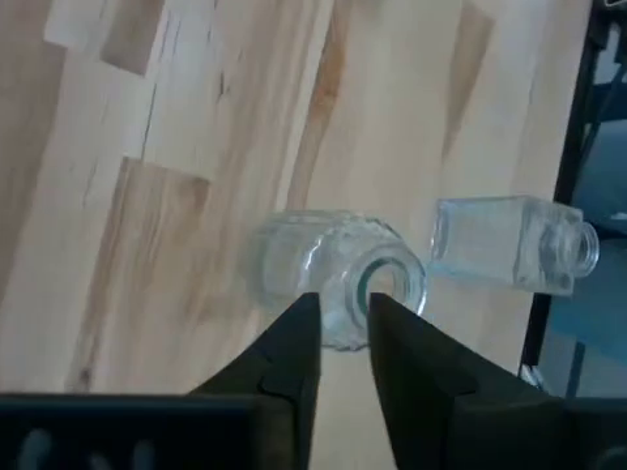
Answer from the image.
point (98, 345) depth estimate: 202 millimeters.
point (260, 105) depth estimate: 232 millimeters.
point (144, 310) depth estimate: 211 millimeters.
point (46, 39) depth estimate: 186 millimeters.
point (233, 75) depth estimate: 225 millimeters.
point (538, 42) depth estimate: 329 millimeters.
